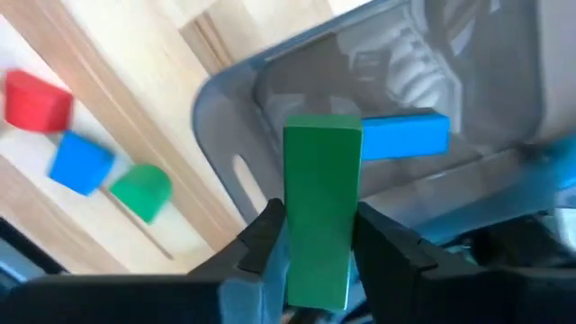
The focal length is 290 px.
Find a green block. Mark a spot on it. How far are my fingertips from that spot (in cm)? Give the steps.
Where the fingertips would meet: at (320, 214), depth ≈ 10.9 cm
Green block: at (322, 138), depth ≈ 8.7 cm
Ahead = object depth - fingertip depth = 8.7 - 10.9 = -2.2 cm
Right of the fingertips ≈ -0.1 cm
Down from the fingertips ≈ -2.6 cm
Total distance = √(ahead² + right² + down²) = √((-2.2)² + (-0.1)² + (-2.6)²) = 3.4 cm
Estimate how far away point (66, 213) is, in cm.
24.5
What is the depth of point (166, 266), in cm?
26.8
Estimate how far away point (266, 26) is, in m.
0.18
